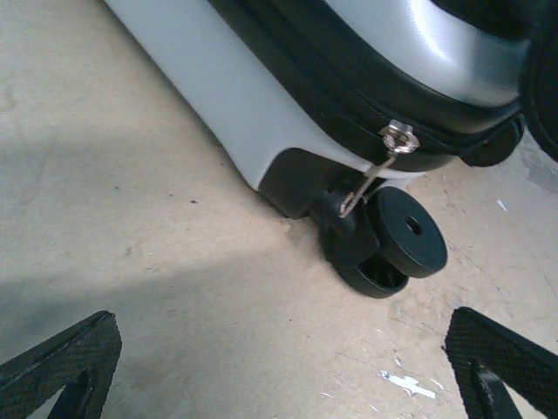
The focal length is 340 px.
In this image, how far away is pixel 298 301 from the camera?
19.0 cm

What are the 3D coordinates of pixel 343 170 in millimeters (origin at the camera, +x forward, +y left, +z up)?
(165, -30, 19)

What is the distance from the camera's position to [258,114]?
172mm

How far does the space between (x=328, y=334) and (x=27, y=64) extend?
232mm

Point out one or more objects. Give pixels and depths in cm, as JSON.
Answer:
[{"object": "twin wheel", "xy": [397, 236], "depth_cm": 18.1}]

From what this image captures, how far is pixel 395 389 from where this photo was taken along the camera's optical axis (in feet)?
0.611

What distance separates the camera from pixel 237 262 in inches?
7.35

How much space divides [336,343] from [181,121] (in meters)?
0.166

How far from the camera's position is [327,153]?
0.157 metres

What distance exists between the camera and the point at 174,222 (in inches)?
7.22

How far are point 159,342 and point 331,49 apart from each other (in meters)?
0.140

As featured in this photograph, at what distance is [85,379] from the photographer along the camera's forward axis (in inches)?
3.26

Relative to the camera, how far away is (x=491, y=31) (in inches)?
4.27

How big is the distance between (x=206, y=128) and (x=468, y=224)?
0.785 ft

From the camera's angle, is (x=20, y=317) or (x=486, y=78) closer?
(x=486, y=78)

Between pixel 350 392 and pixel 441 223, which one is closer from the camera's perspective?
pixel 350 392

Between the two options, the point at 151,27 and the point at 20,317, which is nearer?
the point at 20,317

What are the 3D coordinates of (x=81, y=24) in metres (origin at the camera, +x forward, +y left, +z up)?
(0.232, 0.137, 0.128)
